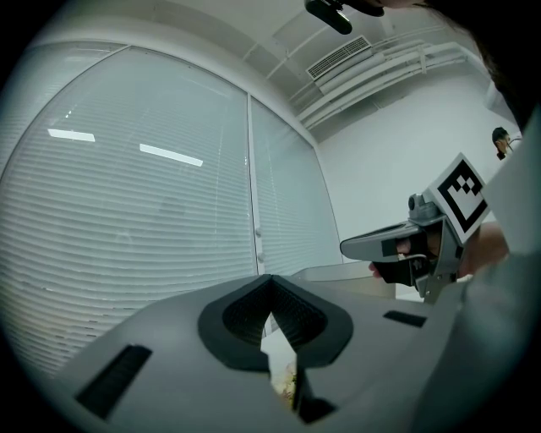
In the actual world, the spot at (168, 247) is how far from the spot at (154, 201)?
=> Approximately 5.7 in.
Quick one: depth of the spot at (154, 201)?
=> Approximately 12.0 in.
From the camera's point of view, is the spot at (362, 220) more than 90 in away?
=> No.
From the viewpoint of this shot, is the spot at (276, 270) under 10 in away?
=> No.
